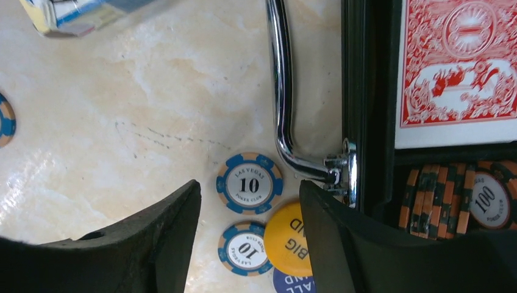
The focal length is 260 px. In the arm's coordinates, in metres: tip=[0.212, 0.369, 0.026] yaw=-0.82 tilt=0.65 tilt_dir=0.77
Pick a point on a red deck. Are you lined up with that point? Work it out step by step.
Red deck: at (457, 68)
Spot straight below the gripper: (252, 179)
Gap right in the picture: about 0.088 m
Gap up in the picture: about 0.062 m
Picture right, in the arm's axes = (cos(yaw), sin(yaw)) = (cos(-0.82), sin(-0.82)) = (0.682, -0.731)
Picture up, in the arm's axes = (-sin(yaw), cos(yaw)) = (0.731, 0.682)
Move = gap right * picture right + gap up * picture up = 0.088 * (0.682, -0.731) + 0.062 * (0.731, 0.682) = (0.105, -0.022) m
Target = tip + move = (0.212, 0.369) + (0.105, -0.022) = (0.317, 0.347) m
Distance to move = sqrt(0.105^2 + (-0.022)^2) = 0.107 m
Lined up (within 0.02 m)? 0.107 >= 0.02, so no
